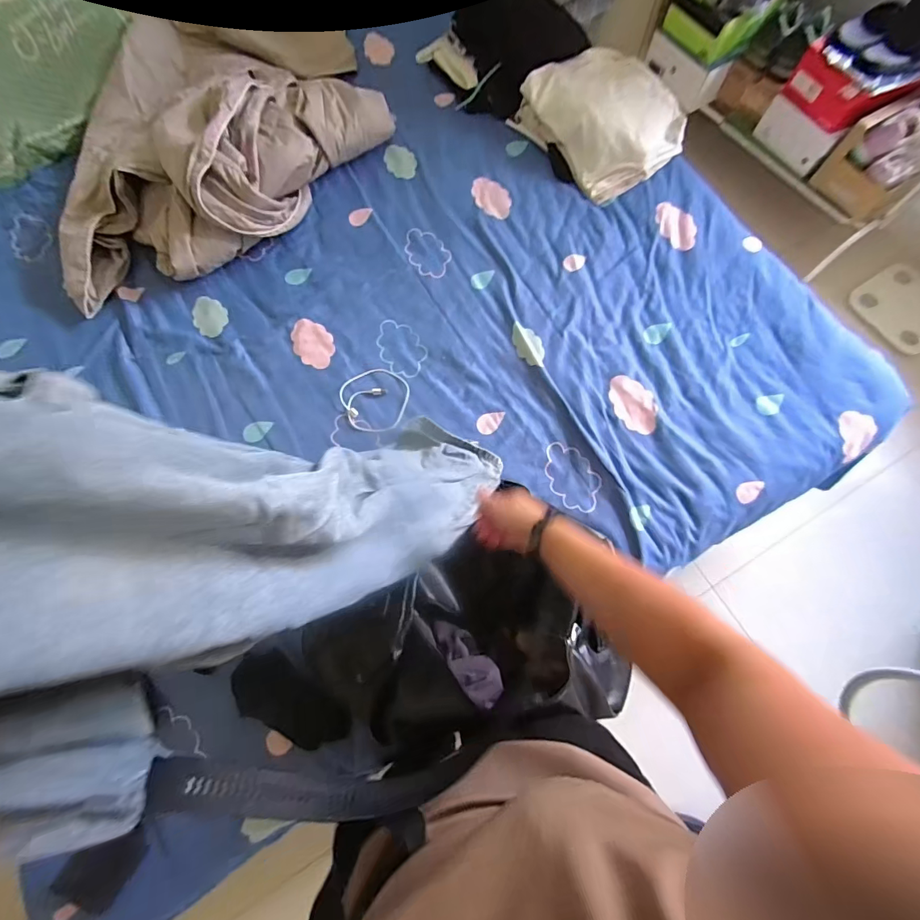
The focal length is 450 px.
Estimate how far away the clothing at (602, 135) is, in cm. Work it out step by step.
Edge pixels: (547, 64), (646, 180)
True span ≈ 35.5 cm
Span in the image = √((646 − 547)² + (180 − 64)²) = 153 px
Distance from the camera = focal length × true span / span in the image = 450 × 35.5 / 153 = 104.4 cm
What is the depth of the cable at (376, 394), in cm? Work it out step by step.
Edge pixels: (338, 397), (410, 397)
True span ≈ 14.5 cm
Span in the image = 410 − 338 = 72 px
Distance from the camera = focal length × true span / span in the image = 450 × 14.5 / 72 = 90.6 cm
